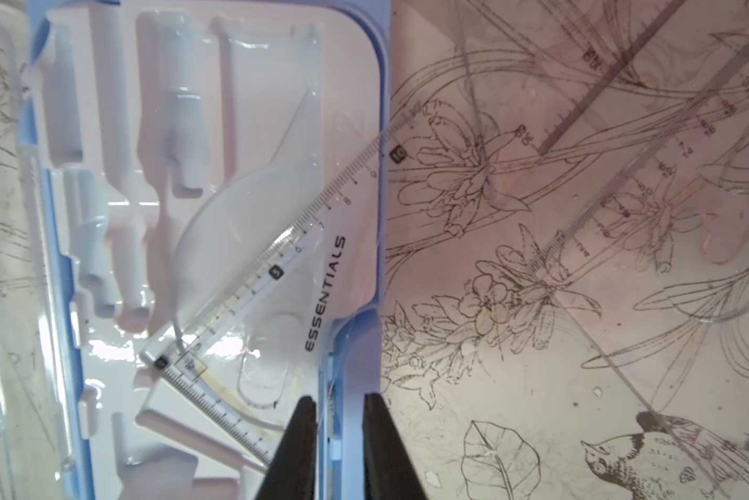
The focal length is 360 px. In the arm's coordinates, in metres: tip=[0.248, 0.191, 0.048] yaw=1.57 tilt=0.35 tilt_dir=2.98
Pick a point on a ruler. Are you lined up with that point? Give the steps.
Ruler: at (178, 358)
Where the gripper would land: (337, 364)
Error right in the picture ≈ -0.056 m
Error up in the picture ≈ 0.000 m
Picture right, in the arm's axes = (cos(yaw), sin(yaw)) = (cos(1.57), sin(1.57)) = (0.001, 1.000)
Picture up, in the arm's axes = (-sin(yaw), cos(yaw)) = (-1.000, 0.001)
Move = error right × picture right + error up × picture up = -0.056 × (0.001, 1.000) + 0.000 × (-1.000, 0.001) = (0.000, -0.056) m
Target = tip + move = (0.248, 0.191) + (0.000, -0.056) = (0.248, 0.135) m
Length of the move = √(0.000² + (-0.056)²) = 0.056 m
Lined up (within 0.02 m)? 0.056 ≥ 0.02, so no
